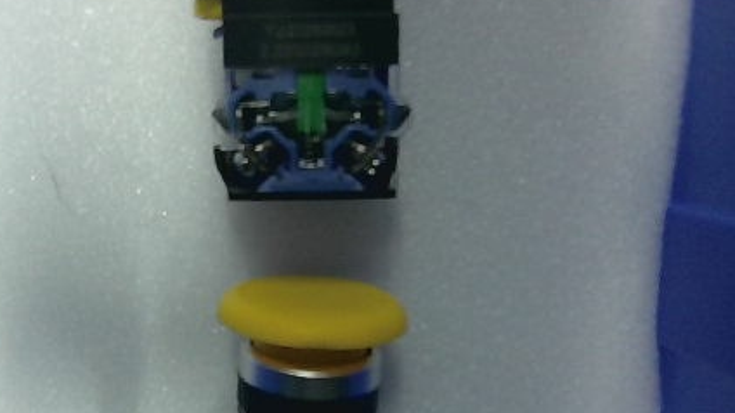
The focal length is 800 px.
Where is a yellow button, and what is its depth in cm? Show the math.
Location: (288, 311)
Endpoints: (219, 308), (406, 317)
Apparent size = sqrt((406 - 219)^2 + (317 - 308)^2) = 187 px
Actual size ≈ 3.9 cm
Depth = focal length * actual size / apparent size = 800 * 3.9 / 187 = 16.7 cm
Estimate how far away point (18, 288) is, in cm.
18.4
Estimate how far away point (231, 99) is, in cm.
14.9
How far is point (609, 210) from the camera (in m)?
0.18
